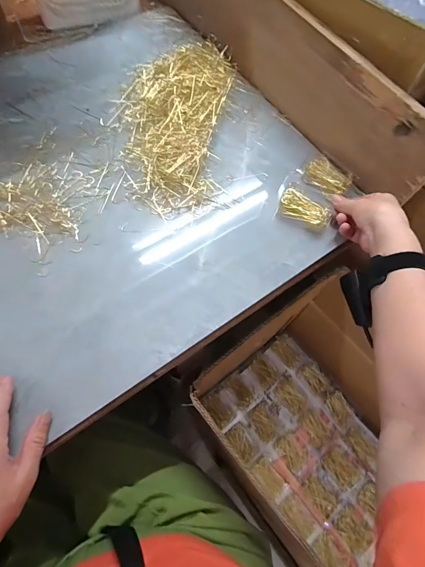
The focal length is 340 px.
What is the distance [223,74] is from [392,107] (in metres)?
0.265

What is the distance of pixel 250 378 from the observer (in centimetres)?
78.5

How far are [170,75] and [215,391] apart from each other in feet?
2.103

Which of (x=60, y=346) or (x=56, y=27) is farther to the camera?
(x=56, y=27)

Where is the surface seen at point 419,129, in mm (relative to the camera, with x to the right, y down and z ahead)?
(252, -188, 409)

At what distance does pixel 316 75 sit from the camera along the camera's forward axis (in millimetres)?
504

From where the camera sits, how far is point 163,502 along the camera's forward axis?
45.8 cm

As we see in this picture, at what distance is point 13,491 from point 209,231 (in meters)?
0.359

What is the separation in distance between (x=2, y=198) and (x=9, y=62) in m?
0.294

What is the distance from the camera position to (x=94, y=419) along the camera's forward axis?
0.367 meters

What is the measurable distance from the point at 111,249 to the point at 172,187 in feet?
0.409

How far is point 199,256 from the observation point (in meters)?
0.458

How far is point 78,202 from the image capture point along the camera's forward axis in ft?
1.537

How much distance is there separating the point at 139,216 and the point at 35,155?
186 mm

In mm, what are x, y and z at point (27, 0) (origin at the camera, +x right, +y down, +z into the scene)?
(-384, -588, 697)

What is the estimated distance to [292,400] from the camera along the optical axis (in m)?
0.769

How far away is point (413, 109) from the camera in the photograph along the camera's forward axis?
40.4 cm

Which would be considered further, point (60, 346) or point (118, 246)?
point (118, 246)

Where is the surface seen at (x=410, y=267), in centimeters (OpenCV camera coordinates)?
(20.5, -1.7, 34.7)

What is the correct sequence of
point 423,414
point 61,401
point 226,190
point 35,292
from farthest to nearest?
point 226,190
point 35,292
point 61,401
point 423,414

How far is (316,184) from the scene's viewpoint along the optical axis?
0.498m

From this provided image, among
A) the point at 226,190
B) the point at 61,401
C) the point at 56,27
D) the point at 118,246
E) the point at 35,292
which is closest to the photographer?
the point at 61,401

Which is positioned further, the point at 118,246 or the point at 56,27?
the point at 56,27
